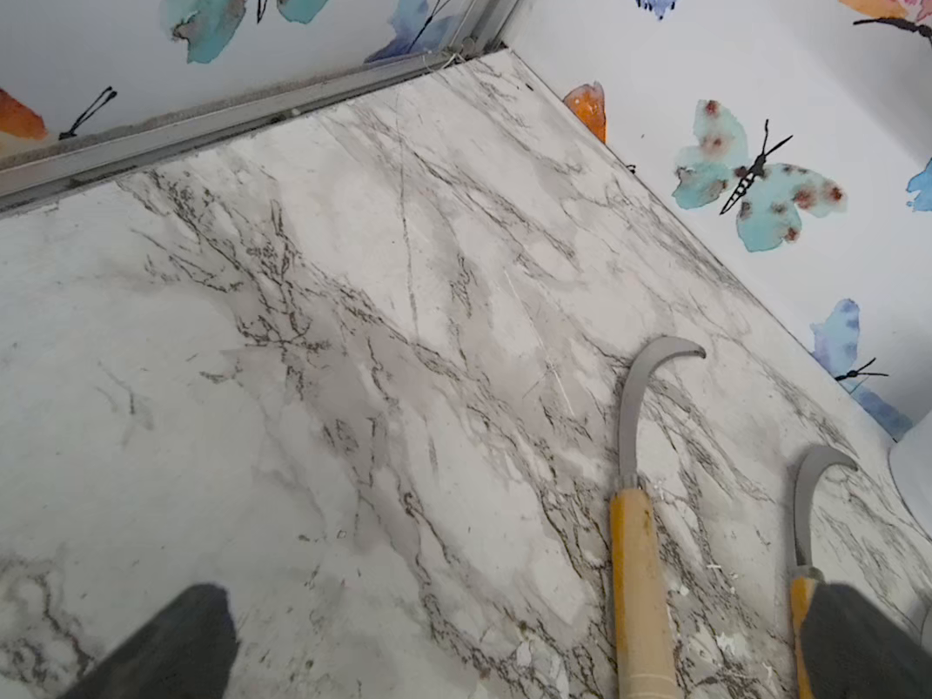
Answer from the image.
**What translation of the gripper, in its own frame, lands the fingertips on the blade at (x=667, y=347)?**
Right by 107 millimetres, down by 132 millimetres and forward by 272 millimetres.

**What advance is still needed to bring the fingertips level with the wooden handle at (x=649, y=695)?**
71 millimetres.

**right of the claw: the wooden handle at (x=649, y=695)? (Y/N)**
Y.

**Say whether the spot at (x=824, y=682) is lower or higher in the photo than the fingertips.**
Lower.

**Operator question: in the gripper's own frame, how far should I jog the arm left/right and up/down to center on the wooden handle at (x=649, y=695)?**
Right by 54 millimetres and down by 149 millimetres.

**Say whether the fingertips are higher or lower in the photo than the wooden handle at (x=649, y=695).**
Higher.

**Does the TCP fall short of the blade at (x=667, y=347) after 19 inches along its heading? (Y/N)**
N.

